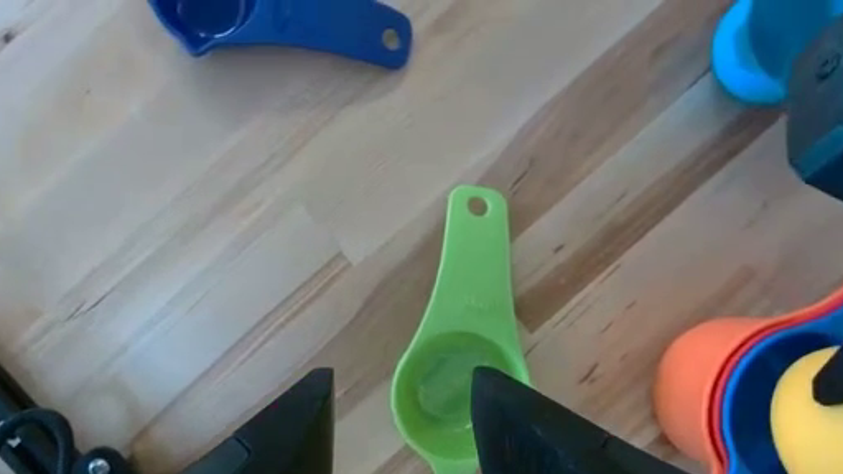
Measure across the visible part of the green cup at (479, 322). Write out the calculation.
Actual size: about 12.4 cm
Edges: (433, 472), (510, 223)
Apparent size = sqrt((510 - 433)^2 + (472 - 223)^2) = 261 px
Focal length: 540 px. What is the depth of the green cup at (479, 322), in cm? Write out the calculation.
Depth = focal length * actual size / apparent size = 540 * 12.4 / 261 = 25.7 cm
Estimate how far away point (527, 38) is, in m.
0.278
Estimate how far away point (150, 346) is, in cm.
27.9
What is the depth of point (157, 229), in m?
0.277
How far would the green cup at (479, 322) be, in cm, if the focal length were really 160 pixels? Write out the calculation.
Depth = focal length * actual size / apparent size = 160 * 12.4 / 261 = 7.6 cm
